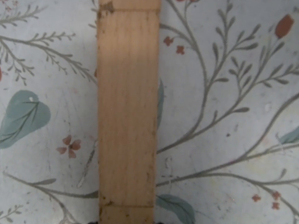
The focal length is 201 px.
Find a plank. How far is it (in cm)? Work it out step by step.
Pixel: (127, 105)
Edges: (98, 123), (156, 124)
Size in pixels = √((156 - 98)² + (124 - 123)²) = 58 px
True size ≈ 2.4 cm
Depth = focal length × true size / size in pixels = 201 × 2.4 / 58 = 8.3 cm
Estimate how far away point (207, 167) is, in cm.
10.0
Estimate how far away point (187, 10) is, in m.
0.091
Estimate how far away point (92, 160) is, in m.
0.100
